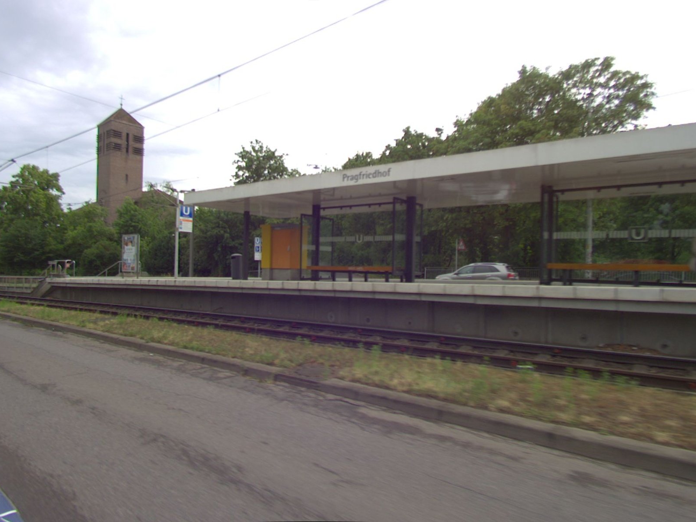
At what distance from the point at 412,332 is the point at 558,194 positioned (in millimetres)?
4749

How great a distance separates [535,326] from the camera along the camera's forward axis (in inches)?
351

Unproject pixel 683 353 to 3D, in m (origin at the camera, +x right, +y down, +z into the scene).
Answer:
(5.52, 1.49, 7.61)

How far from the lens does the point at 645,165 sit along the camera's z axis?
8699 mm

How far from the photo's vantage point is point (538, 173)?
31.9 feet

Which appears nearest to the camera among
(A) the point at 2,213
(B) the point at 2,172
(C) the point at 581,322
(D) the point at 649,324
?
(D) the point at 649,324

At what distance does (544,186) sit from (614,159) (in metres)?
2.67

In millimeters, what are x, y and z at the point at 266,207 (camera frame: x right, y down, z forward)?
(-2895, -1843, 15107)

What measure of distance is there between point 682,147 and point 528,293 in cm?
326

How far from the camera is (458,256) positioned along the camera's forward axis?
29.5 m

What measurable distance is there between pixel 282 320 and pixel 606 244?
846 centimetres

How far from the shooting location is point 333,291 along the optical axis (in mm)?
10970

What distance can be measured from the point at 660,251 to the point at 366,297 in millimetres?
44558

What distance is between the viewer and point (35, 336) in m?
9.59

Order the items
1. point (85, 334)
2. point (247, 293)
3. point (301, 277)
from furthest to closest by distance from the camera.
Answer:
point (301, 277) > point (247, 293) > point (85, 334)

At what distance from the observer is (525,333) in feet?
29.6

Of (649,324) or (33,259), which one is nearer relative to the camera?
(649,324)

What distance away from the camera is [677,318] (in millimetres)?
7669

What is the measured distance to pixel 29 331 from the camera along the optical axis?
412 inches

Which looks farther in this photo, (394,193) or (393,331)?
(394,193)

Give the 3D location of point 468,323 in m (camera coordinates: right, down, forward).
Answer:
(2.60, 1.33, 9.67)

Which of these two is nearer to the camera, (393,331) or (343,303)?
(393,331)

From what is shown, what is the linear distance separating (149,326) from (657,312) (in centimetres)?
996
